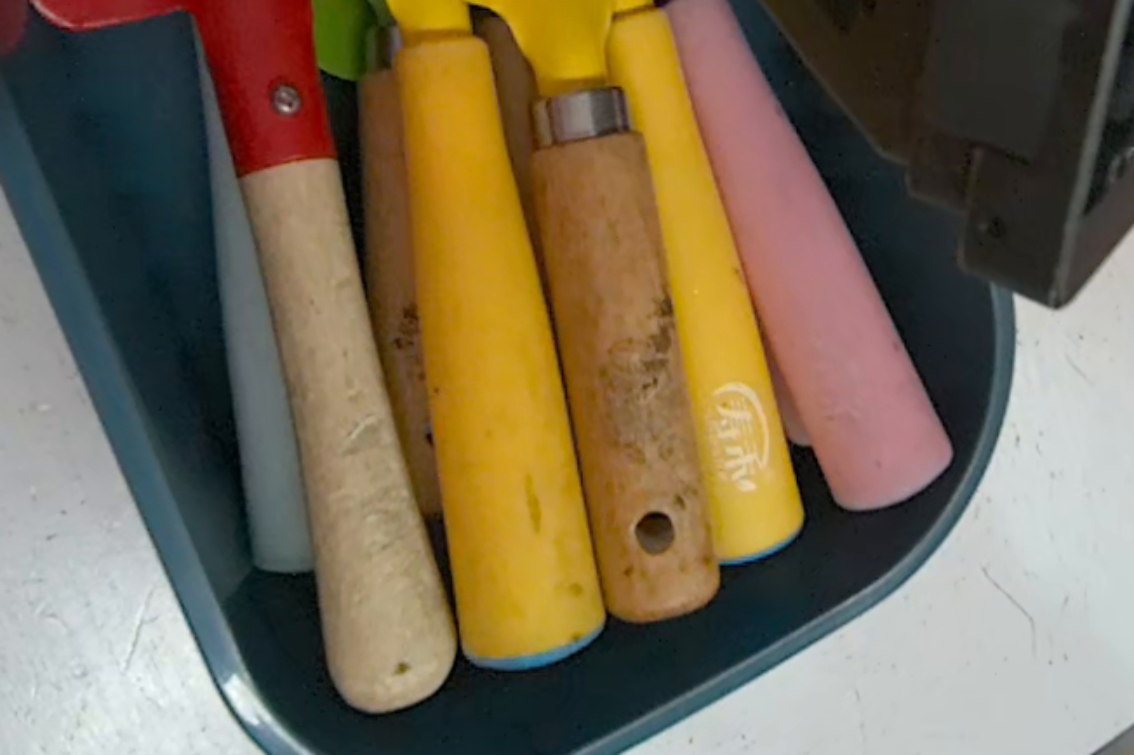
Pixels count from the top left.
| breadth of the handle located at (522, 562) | 1 in |
